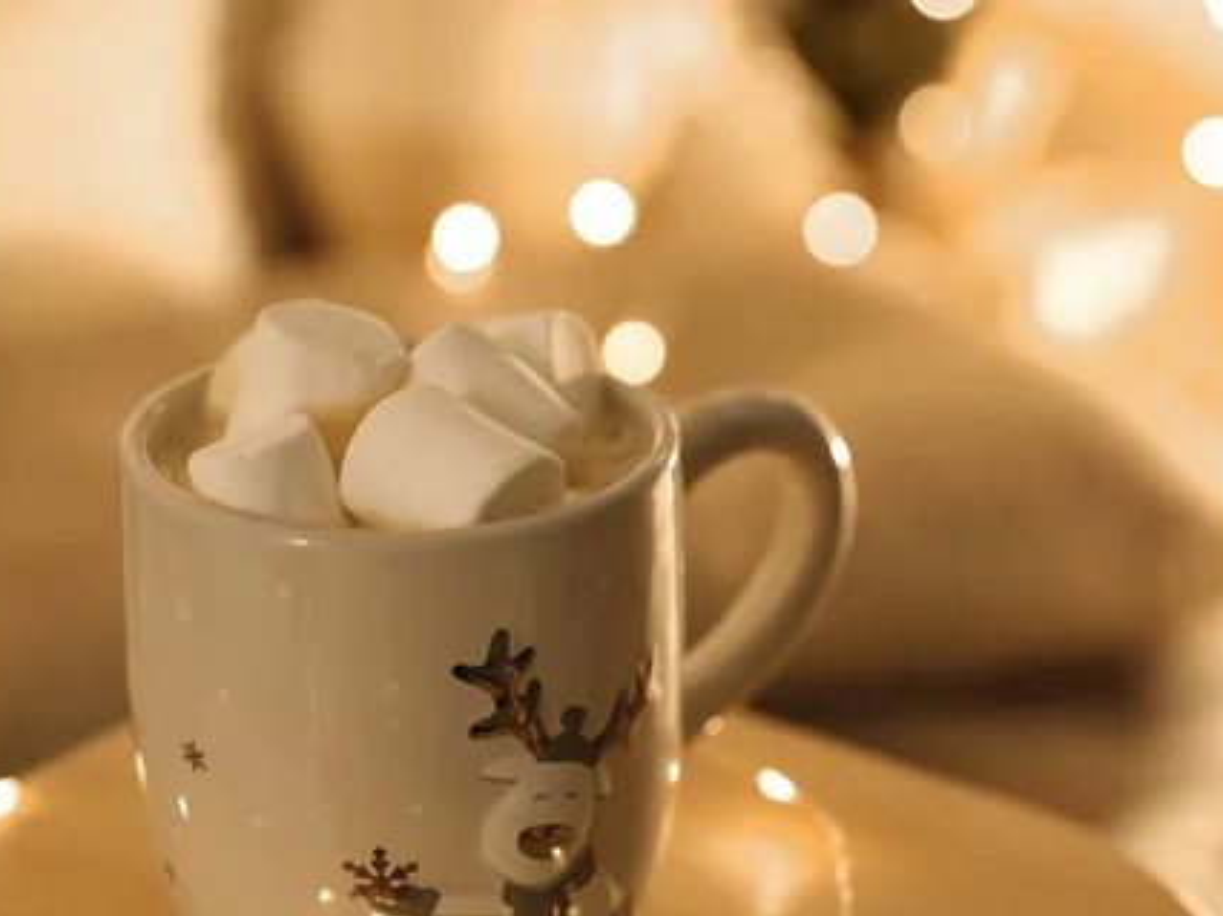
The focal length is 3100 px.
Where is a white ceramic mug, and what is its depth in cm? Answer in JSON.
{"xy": [437, 722], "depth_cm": 47.7}
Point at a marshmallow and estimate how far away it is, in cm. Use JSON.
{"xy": [443, 466], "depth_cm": 47.1}
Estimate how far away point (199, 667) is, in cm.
48.3
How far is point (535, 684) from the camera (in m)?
0.481
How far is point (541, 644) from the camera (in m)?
0.479
